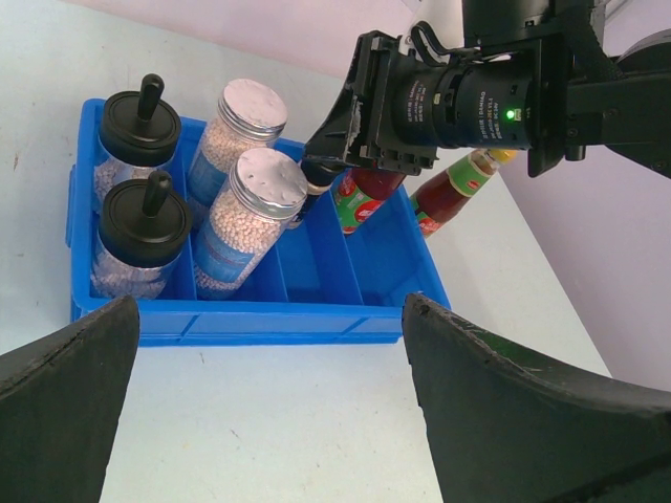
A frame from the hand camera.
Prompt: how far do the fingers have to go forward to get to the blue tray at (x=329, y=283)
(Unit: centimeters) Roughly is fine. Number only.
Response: 20

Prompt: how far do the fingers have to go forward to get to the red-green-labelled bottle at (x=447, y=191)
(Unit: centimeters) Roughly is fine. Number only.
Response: 28

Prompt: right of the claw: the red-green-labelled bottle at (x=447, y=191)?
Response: yes

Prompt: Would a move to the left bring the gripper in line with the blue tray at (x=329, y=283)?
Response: no

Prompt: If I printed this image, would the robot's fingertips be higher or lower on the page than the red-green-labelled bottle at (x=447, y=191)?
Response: lower

